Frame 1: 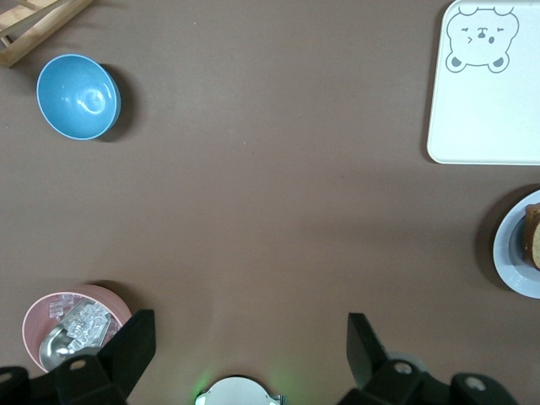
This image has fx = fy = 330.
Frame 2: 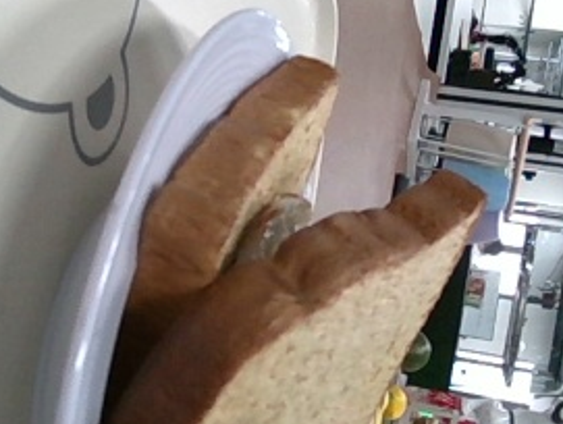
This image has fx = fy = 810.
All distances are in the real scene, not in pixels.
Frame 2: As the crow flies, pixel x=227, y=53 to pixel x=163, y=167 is 1.6 in.
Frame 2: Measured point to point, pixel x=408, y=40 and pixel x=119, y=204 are 35.6 in apart.
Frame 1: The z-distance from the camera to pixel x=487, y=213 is 23.9 in.
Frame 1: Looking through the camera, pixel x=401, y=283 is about 25.4 in away.
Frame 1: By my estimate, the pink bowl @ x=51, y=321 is 25.0 in from the camera.
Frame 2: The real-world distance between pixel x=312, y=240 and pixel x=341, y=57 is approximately 15.5 in.
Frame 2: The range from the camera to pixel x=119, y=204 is 6.3 in.
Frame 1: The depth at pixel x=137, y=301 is 26.4 in.
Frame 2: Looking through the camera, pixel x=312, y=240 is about 7.8 in away.
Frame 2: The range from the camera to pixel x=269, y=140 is 8.4 in.
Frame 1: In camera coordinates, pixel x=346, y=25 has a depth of 21.3 in.
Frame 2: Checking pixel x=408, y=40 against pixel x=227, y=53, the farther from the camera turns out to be pixel x=408, y=40.
